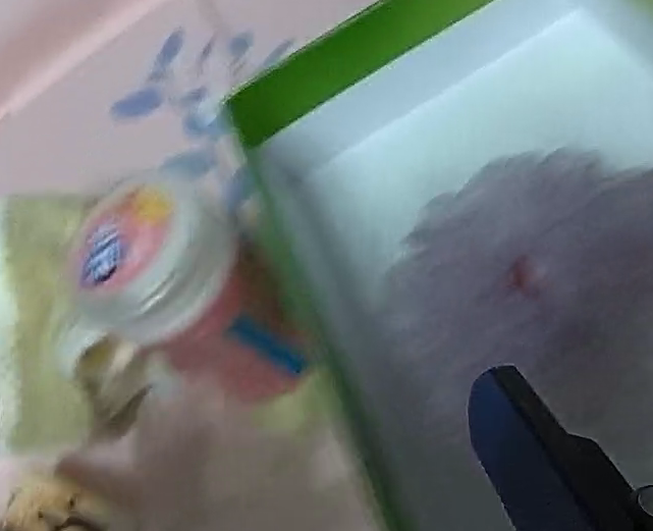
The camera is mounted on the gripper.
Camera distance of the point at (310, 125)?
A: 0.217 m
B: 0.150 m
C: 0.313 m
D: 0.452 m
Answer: C
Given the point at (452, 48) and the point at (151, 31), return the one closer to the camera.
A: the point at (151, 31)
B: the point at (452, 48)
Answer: B
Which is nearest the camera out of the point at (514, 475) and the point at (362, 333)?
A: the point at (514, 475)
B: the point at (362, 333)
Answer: A
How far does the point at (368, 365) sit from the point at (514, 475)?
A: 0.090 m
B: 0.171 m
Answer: B
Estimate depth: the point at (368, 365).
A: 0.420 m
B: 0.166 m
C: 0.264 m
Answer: C
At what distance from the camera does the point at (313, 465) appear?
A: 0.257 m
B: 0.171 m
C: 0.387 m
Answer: A
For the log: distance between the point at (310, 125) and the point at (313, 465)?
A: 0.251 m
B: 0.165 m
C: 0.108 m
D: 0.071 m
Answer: B
